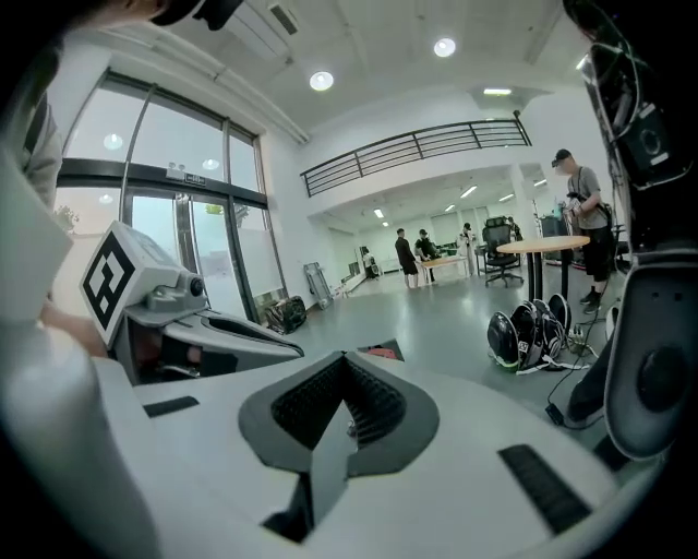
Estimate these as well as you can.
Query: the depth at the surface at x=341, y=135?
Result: Approximately 376.3 centimetres
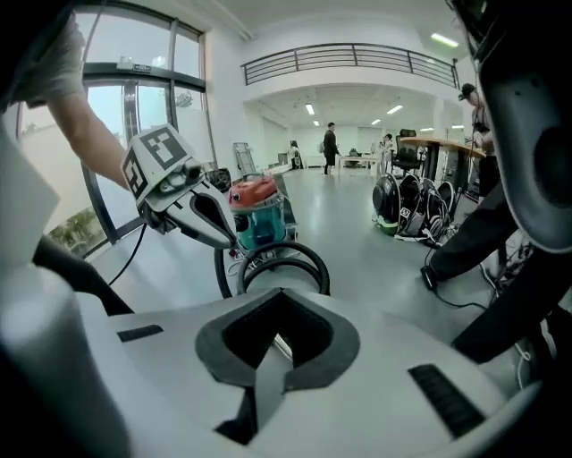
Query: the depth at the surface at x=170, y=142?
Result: Approximately 13.2 centimetres
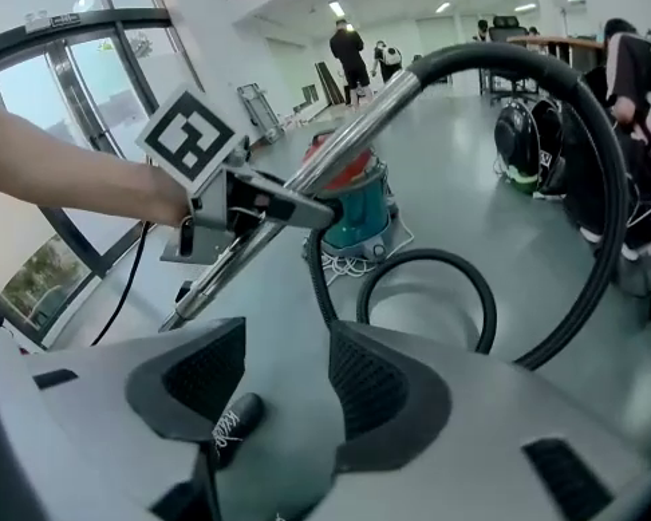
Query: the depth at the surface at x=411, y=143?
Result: Approximately 151.5 centimetres
